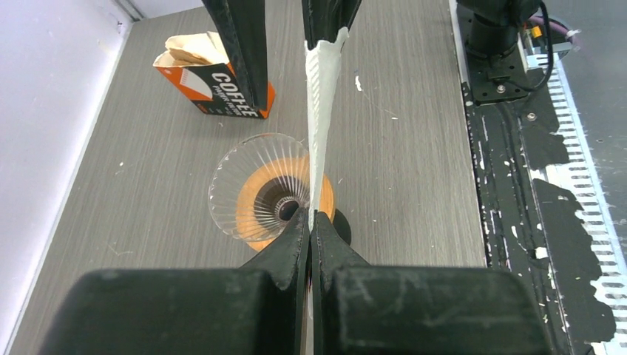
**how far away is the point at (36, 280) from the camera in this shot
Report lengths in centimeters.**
about 54.4 cm

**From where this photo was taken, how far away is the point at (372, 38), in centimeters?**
about 54.7 cm

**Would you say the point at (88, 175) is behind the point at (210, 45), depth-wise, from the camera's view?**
yes

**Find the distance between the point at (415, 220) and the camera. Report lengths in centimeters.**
about 41.0 cm

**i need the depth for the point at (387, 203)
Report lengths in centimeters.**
about 42.9 cm

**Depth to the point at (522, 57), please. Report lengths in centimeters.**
about 45.4 cm

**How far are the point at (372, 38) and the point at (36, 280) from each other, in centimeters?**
about 71.2 cm

